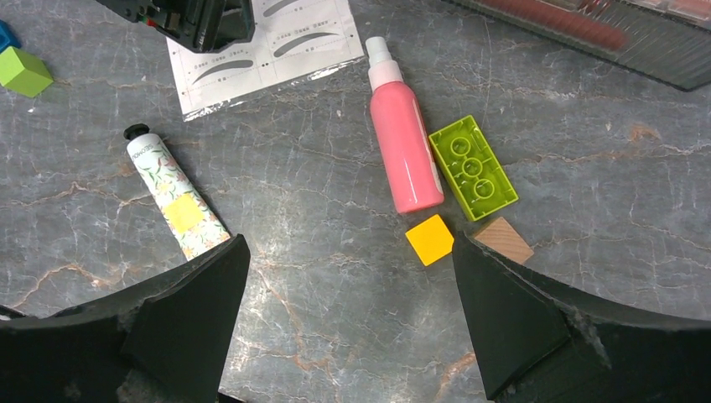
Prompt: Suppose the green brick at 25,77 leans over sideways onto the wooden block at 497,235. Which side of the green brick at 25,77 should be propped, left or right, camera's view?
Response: Right

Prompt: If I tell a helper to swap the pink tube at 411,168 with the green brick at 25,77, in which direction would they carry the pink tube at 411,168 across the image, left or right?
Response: Left

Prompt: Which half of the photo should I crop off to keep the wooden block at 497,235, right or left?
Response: Left

